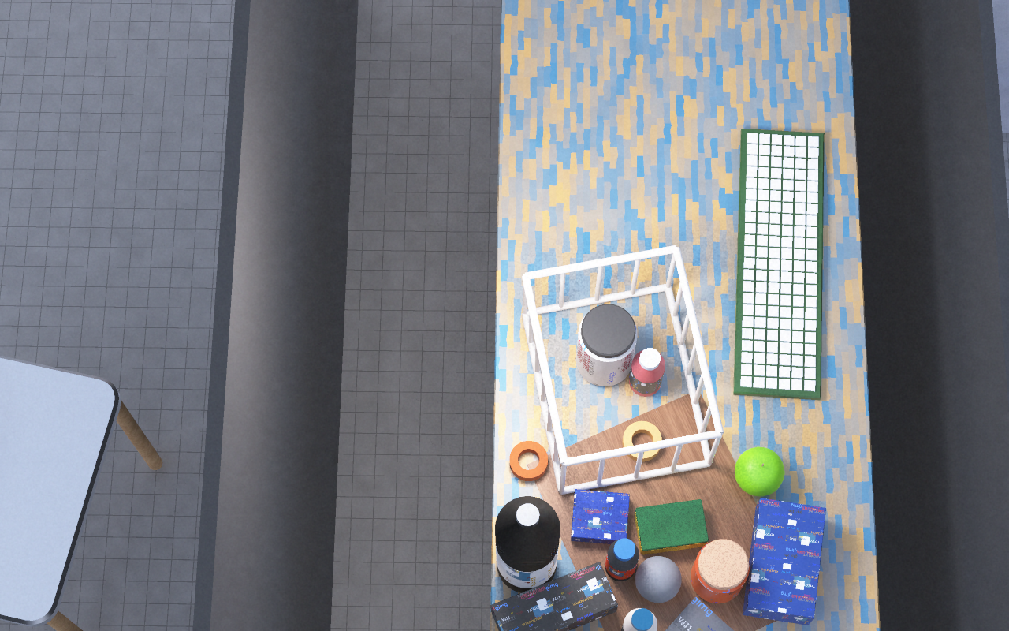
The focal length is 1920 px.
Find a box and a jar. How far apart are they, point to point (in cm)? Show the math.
Box: at (784, 561), depth ≈ 274.5 cm
Jar: at (720, 571), depth ≈ 269.7 cm
Gap across the image ≈ 9.8 cm
Depth gap = 274.5 - 269.7 = 4.8 cm
Total distance = sqrt(gap across the image^2 + depth gap^2) = sqrt(9.8^2 + 4.8^2) = 10.9 cm
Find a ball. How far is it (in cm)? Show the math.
Pixel: (658, 579)
Edge pixels: (635, 579), (681, 579)
Apparent span = 681 - 635 = 46 px
Real span ≈ 6.5 cm
Distance from the camera = focal length * real span / apparent span = 1920 * 6.5 / 46 = 271.3 cm
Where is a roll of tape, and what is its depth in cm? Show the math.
Pixel: (530, 449)
Edge pixels: (528, 441), (528, 480)
Apparent span = 480 - 441 = 39 px
Real span ≈ 5.9 cm
Distance from the camera = focal length * real span / apparent span = 1920 * 5.9 / 39 = 290.5 cm
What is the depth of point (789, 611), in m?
2.722
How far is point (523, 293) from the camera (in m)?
2.839
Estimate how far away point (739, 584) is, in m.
2.693
